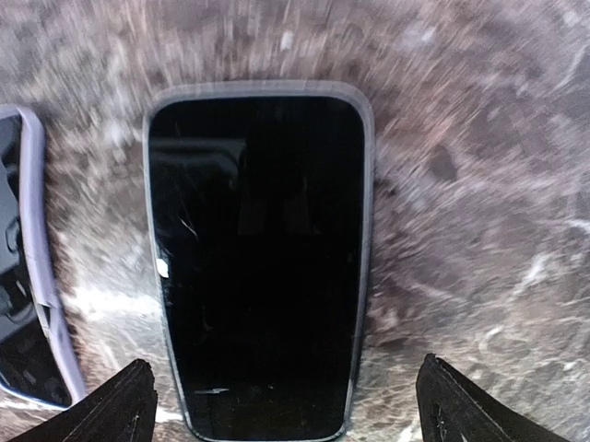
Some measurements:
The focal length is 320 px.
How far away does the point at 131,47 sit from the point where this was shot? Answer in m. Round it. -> 0.11
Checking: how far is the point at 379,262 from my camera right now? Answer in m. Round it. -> 0.12
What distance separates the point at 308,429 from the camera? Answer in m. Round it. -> 0.12
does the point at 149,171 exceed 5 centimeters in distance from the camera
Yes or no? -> yes
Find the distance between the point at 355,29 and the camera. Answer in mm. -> 107
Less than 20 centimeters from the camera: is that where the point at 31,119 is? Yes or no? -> yes
